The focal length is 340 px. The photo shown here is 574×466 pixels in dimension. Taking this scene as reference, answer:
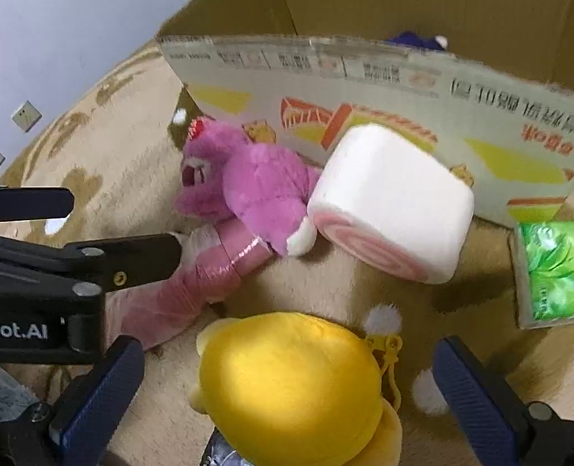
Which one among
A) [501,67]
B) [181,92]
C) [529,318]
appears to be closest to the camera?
[529,318]

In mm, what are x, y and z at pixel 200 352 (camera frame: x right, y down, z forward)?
(-49, 68, 184)

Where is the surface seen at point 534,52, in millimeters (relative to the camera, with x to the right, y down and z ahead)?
(184, -137, 181)

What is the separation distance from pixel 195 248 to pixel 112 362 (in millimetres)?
120

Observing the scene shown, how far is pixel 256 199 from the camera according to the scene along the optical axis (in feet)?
0.583

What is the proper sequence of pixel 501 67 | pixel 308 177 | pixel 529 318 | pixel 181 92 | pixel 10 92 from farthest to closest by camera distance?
1. pixel 10 92
2. pixel 181 92
3. pixel 501 67
4. pixel 308 177
5. pixel 529 318

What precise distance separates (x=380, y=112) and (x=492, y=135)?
0.053 m

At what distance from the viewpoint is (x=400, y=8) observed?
0.218 meters

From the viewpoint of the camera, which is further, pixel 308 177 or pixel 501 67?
pixel 501 67

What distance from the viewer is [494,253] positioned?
17.6 centimetres

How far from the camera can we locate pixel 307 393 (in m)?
0.128

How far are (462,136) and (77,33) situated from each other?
1243 millimetres

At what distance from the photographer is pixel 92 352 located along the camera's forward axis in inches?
2.78

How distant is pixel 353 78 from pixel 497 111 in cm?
6.3

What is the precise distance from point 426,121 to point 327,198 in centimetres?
5.8

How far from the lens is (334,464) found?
0.362ft

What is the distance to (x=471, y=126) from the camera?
0.128 m

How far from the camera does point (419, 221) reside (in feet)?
0.485

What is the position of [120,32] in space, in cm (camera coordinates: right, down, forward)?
(-58.5, -71.1, 96.1)

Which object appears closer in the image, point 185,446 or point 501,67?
point 185,446

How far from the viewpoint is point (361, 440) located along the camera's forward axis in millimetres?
115

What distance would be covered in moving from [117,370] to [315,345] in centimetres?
9.2

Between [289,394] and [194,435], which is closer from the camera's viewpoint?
[289,394]
